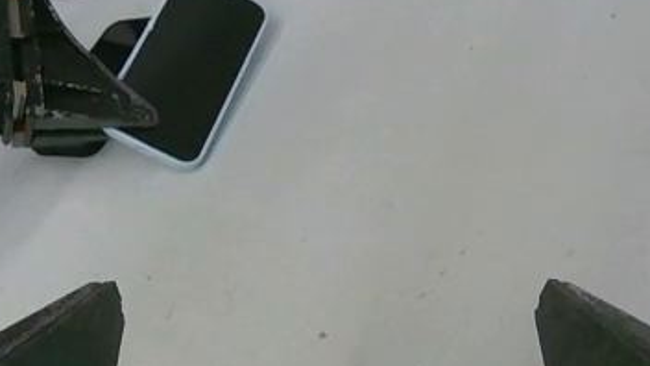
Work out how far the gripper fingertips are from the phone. Around 41.6 cm
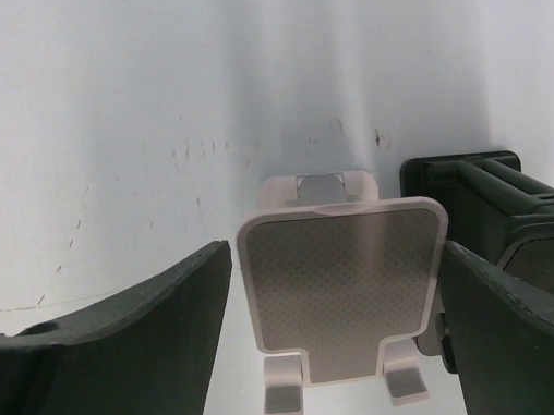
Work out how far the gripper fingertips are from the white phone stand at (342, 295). Around 1.6 cm
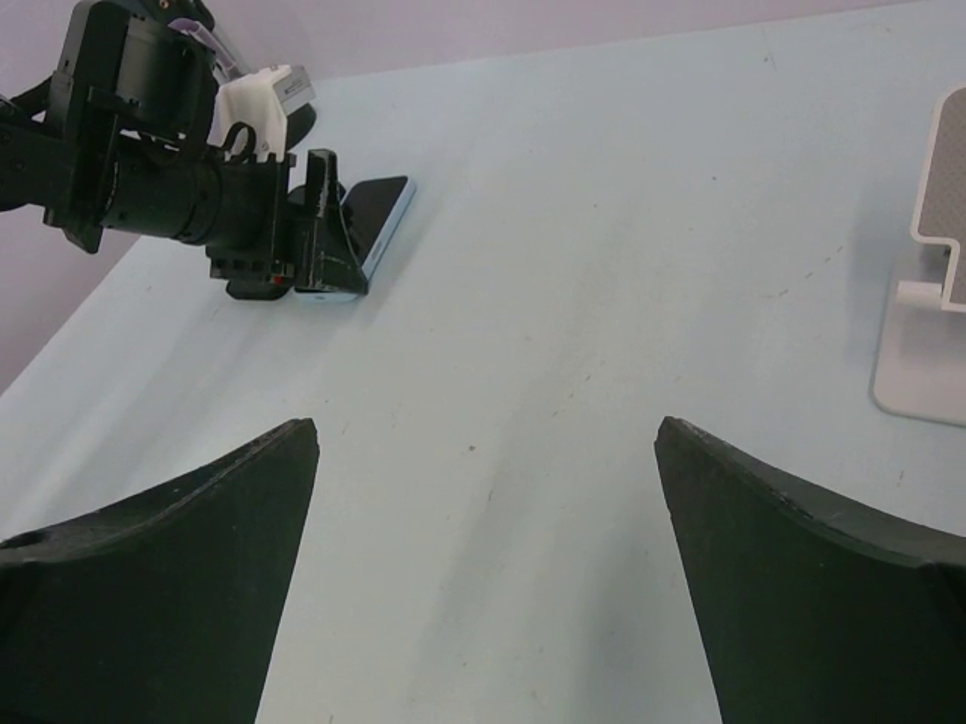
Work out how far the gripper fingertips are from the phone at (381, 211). Around 43.6 cm
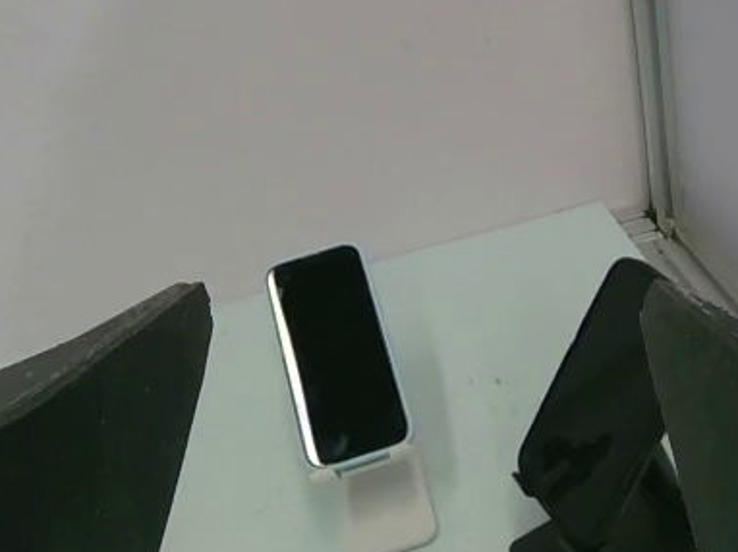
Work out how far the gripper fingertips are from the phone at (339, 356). Around 36.7 cm
